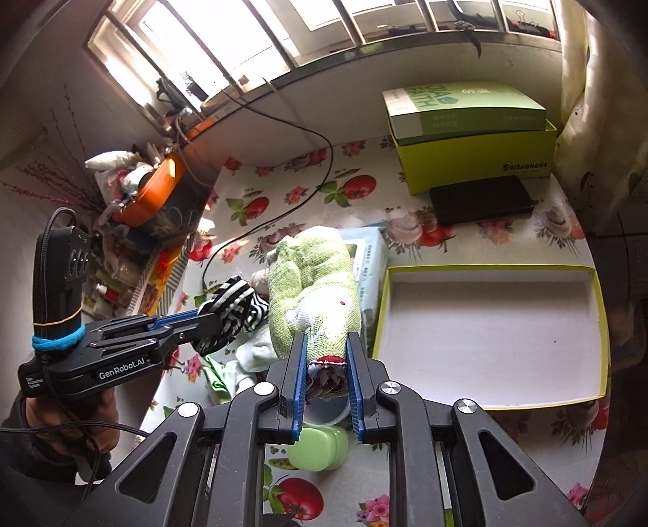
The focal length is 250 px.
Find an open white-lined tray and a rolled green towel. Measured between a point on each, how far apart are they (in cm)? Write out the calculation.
Open white-lined tray: pixel (486, 324), depth ≈ 23.7 cm
Rolled green towel: pixel (316, 283), depth ≈ 14.3 cm
Offset in the image plane ≈ 19.6 cm
Depth offset = 23.7 - 14.3 = 9.4 cm
Straight-line distance = √(offset in the image plane² + depth offset²) = √(19.6² + 9.4²) = 21.7 cm
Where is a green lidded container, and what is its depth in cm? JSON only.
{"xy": [320, 448], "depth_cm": 20.0}
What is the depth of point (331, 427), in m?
0.222
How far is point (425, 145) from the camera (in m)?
0.293
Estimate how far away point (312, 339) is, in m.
0.116
